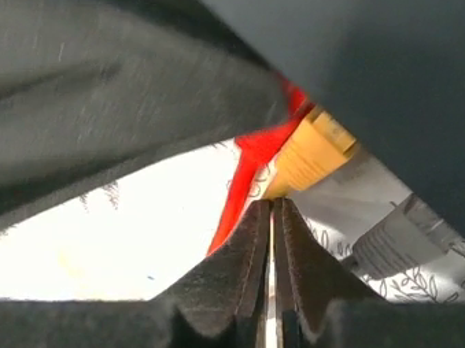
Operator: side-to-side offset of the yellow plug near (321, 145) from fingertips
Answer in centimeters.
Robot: right: 1.1
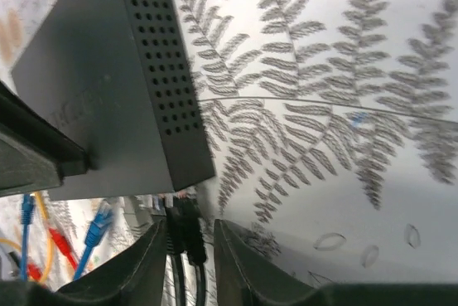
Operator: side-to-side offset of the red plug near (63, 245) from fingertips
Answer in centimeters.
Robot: left: 12.8
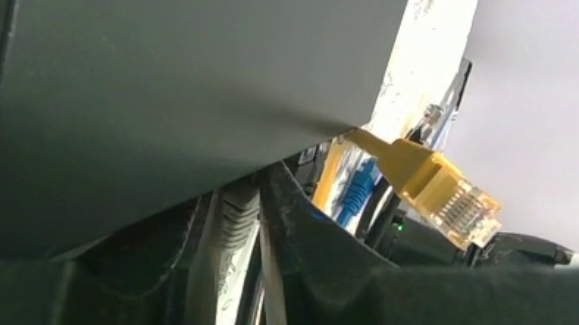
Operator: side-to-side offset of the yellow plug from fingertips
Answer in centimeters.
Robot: right: 4.2
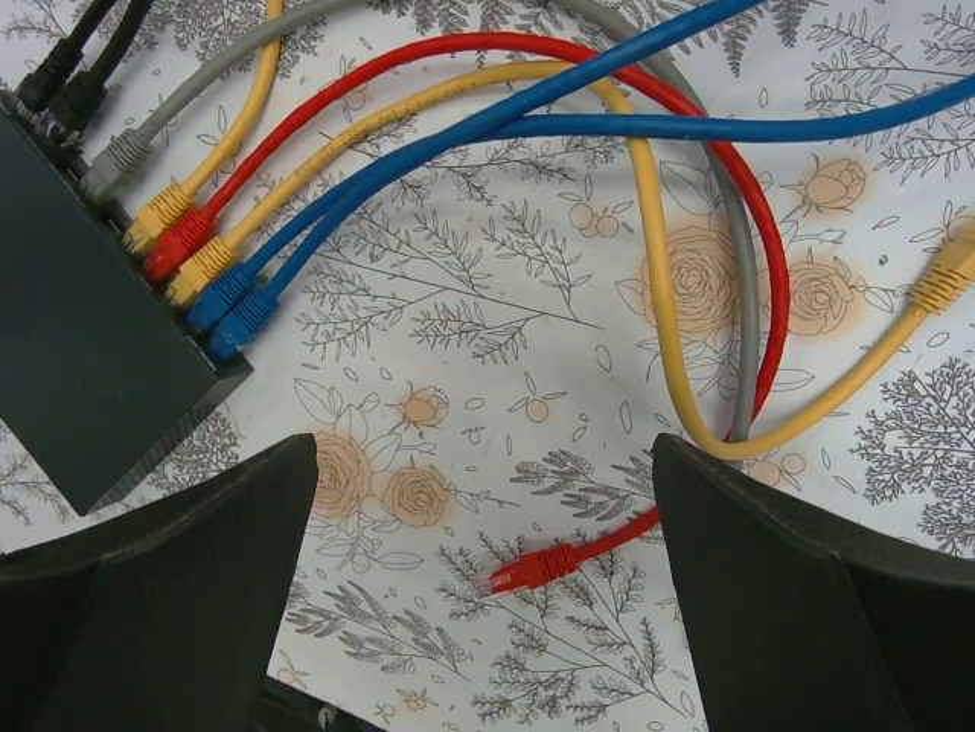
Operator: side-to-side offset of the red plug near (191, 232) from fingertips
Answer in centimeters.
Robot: left: 12.1
